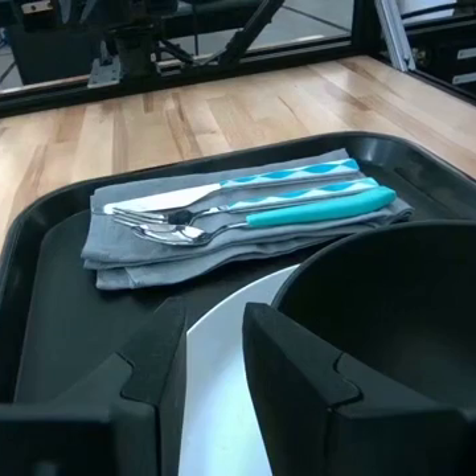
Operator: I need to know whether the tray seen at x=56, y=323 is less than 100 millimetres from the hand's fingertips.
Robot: no
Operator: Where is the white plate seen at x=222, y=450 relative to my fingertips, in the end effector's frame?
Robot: 11 millimetres to the right; 100 millimetres down; 54 millimetres forward
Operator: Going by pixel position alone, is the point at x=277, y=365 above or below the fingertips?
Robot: below
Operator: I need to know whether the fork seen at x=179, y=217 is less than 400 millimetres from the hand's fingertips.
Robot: yes
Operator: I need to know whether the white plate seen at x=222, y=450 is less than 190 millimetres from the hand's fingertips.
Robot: yes
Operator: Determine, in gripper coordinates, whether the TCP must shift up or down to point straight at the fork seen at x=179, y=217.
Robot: down
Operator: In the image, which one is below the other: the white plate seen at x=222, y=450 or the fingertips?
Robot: the white plate seen at x=222, y=450
